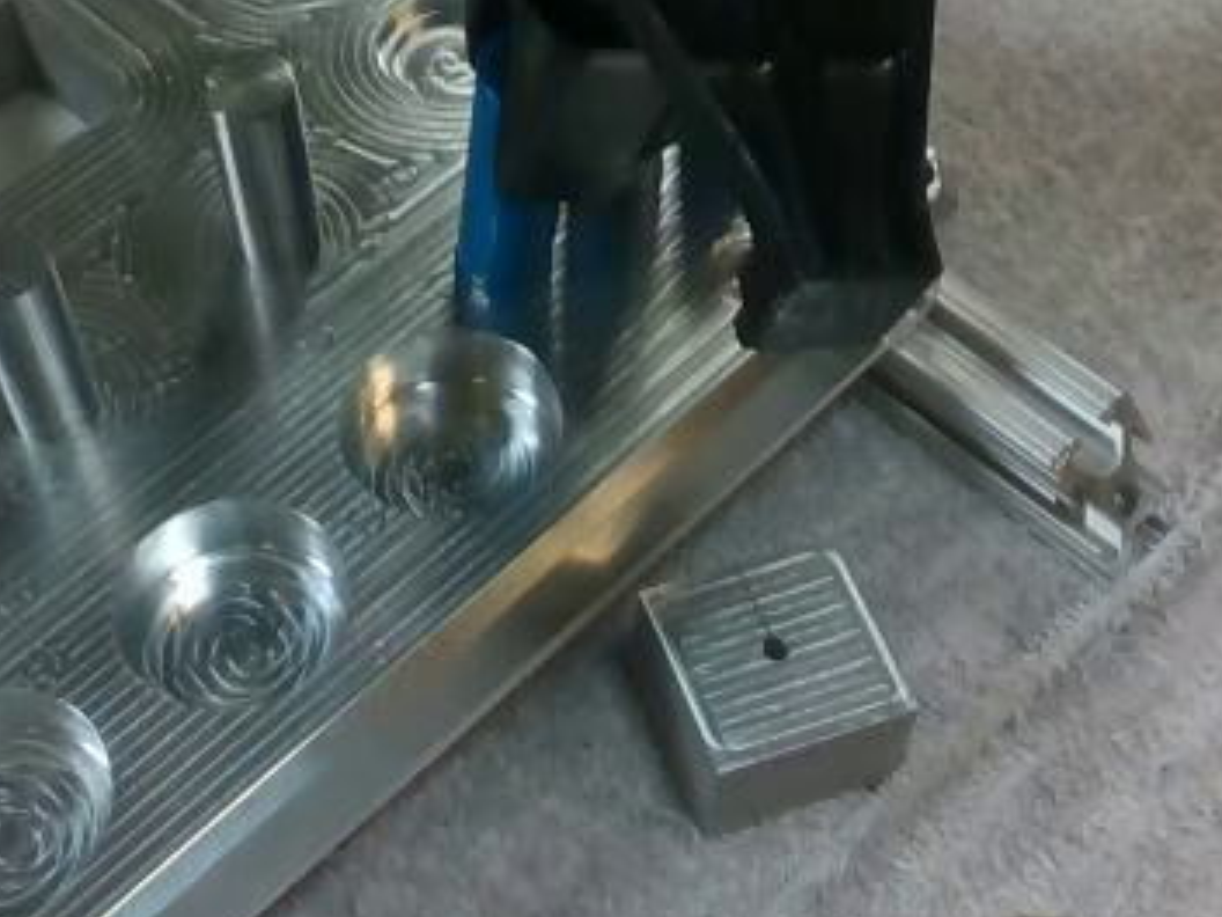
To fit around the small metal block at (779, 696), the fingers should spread 4.4 cm.
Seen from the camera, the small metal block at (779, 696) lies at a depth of 38.0 cm.
